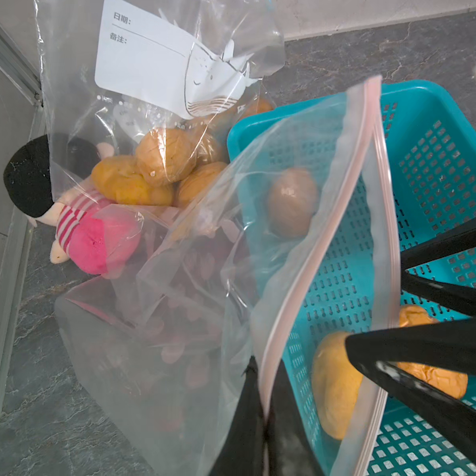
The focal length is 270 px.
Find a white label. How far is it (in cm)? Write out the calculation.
Pixel: (155, 65)
Edges: (156, 105), (184, 31)
Span in pixels = sqrt((184 - 156)**2 + (105 - 31)**2) = 79 px
Real span ~ 7.4 cm
Depth = focal length * real span / span in pixels = 270 * 7.4 / 79 = 25.3 cm
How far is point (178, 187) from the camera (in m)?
0.324
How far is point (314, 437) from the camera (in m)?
0.219
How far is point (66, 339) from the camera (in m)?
0.320
